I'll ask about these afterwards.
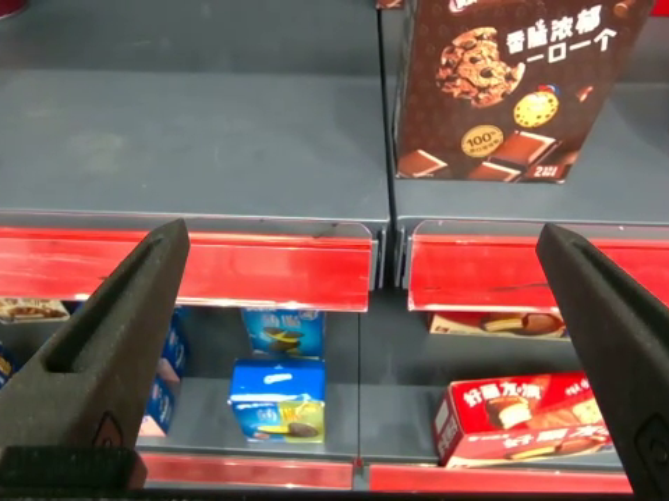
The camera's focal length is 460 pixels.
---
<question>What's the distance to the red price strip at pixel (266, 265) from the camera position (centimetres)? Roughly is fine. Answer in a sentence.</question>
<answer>I'd say 22 centimeters.</answer>
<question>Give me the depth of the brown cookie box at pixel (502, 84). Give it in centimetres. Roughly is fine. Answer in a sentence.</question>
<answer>I'd estimate 19 centimeters.</answer>
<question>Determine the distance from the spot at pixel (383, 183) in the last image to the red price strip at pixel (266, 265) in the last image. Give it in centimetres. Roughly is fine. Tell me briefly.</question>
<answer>Looks like 7 centimeters.</answer>
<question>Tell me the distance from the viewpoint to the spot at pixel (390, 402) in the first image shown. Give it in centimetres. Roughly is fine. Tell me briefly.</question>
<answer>About 55 centimeters.</answer>
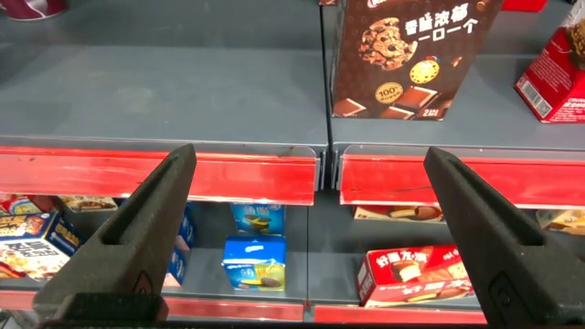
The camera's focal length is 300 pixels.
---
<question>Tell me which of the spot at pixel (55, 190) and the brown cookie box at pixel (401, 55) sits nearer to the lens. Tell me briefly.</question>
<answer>The brown cookie box at pixel (401, 55).</answer>
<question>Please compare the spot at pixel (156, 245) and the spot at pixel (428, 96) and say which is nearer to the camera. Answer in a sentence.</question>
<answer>The nearer one is the spot at pixel (156, 245).</answer>
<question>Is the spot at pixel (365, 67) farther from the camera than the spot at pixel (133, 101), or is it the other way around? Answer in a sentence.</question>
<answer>My answer is the spot at pixel (133, 101).</answer>
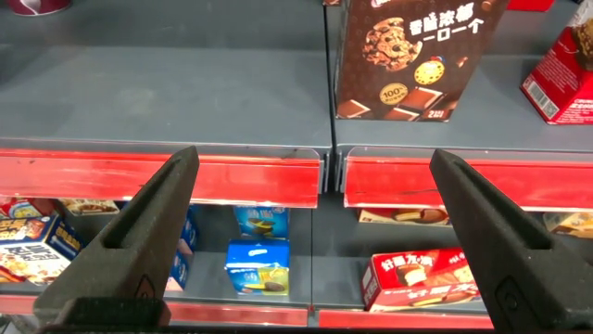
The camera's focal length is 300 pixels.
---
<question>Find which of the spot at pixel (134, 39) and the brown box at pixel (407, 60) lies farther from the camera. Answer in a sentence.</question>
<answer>It's the spot at pixel (134, 39).</answer>
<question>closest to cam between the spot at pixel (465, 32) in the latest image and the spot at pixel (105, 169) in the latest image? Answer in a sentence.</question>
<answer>The spot at pixel (465, 32) in the latest image is closer.</answer>
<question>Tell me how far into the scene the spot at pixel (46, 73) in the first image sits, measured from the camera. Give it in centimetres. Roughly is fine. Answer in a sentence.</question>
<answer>It's roughly 31 centimeters from the lens.</answer>
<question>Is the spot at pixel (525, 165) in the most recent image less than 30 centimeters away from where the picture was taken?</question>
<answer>Yes.</answer>
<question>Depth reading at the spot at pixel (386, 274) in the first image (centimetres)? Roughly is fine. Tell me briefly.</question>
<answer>Looks like 24 centimeters.</answer>
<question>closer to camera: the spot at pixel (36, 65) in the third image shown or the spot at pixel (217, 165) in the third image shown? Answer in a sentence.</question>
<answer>The spot at pixel (217, 165) in the third image shown is closer to the camera.</answer>
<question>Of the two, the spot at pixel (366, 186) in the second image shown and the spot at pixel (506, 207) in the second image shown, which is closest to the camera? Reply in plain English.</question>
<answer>The spot at pixel (506, 207) in the second image shown, it seems.</answer>
